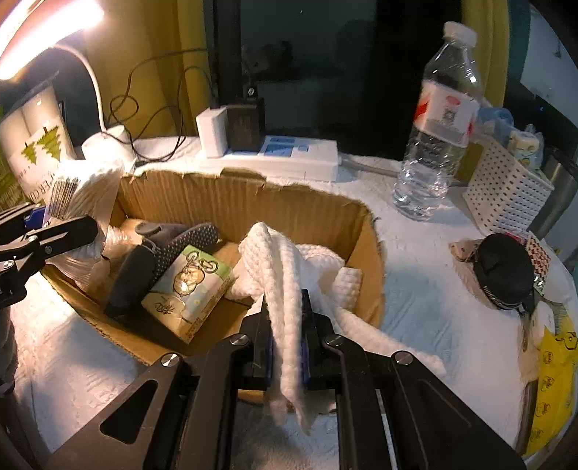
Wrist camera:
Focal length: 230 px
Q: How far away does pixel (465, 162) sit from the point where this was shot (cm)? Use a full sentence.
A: The camera sees pixel (465, 162) at a depth of 29.8 centimetres.
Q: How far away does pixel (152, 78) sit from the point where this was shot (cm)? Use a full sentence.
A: The camera sees pixel (152, 78) at a depth of 31.1 centimetres.
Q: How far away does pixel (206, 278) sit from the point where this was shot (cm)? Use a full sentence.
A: The camera sees pixel (206, 278) at a depth of 15.0 centimetres.
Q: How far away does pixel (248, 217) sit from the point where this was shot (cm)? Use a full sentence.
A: The camera sees pixel (248, 217) at a depth of 17.8 centimetres.
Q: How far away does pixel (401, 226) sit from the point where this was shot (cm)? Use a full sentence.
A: The camera sees pixel (401, 226) at a depth of 23.0 centimetres.
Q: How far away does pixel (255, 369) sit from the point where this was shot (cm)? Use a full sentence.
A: The camera sees pixel (255, 369) at a depth of 6.8 centimetres.
